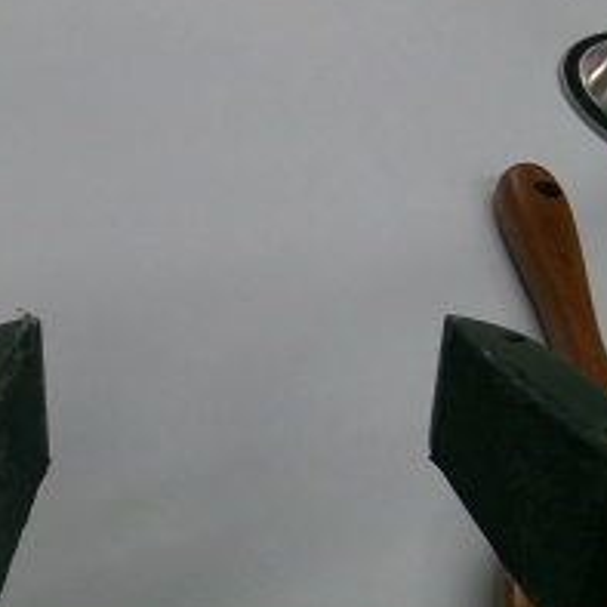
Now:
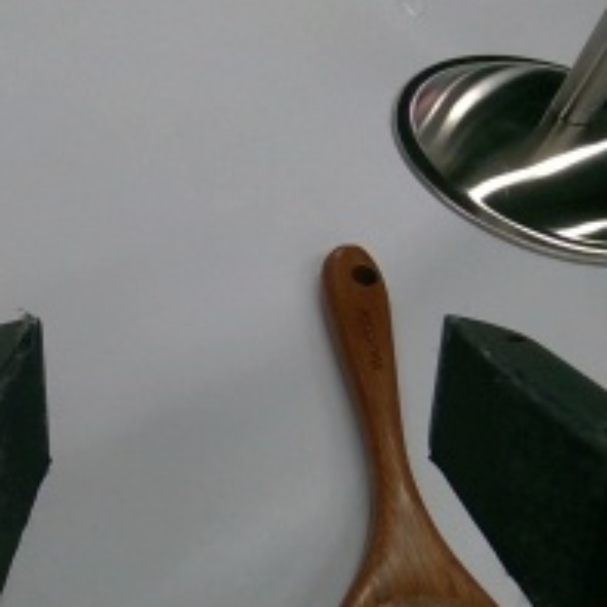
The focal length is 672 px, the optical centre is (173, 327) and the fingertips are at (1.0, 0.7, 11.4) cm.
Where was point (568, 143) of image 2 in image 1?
out of view
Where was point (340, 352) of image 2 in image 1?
[521, 255]
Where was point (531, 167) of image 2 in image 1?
out of view
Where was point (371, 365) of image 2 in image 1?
[562, 263]
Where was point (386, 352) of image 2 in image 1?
[575, 257]
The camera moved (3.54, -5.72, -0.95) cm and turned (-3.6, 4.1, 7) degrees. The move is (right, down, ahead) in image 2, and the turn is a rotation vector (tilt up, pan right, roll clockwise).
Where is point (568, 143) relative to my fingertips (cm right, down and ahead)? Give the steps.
Same point in image 1: out of view, so can't triangulate
Depth ≈ 30.0 cm
Right of the camera ≈ 17.8 cm
Down from the camera ≈ -8.3 cm
From the fingertips = (right, down, depth) - fingertips = (17.8, -8.3, 30.0) - (1.0, 0.7, 11.4) = (16.8, -9.0, 18.6) cm
Between the fingers? no
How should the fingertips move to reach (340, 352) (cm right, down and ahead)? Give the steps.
Same point in image 1: (521, 255)
Lens distortion: small
With the camera's turn undone = (521, 255) rotated by (3.6, -4.1, -7) degrees = (452, 177)
Shift in y = 177 - 352 = -175 px
Pixels from centre = 177 - 327 = -150 px
Depth = (focal length × move down - pixels from centre × move ahead) / shift = (672 × (-5.72) - (-150) × (-0.95)) / (-175) = (-3843.84 - 142.5) / (-175) = -3986.34 / (-175) = 22.8 cm
Right of the camera = (x - centre x) × depth / focal length = (340 - 173) × 22.8 / 672 = 5.7 cm
Down from the camera = (y - centre y) × depth / focal length = (352 - 327) × 22.8 / 672 = 0.8 cm
From the fingertips = (right, down, depth) - fingertips = (5.7, 0.8, 22.8) - (1.0, 0.7, 11.4) = (4.7, 0.1, 11.4) cm
Between the fingers? no
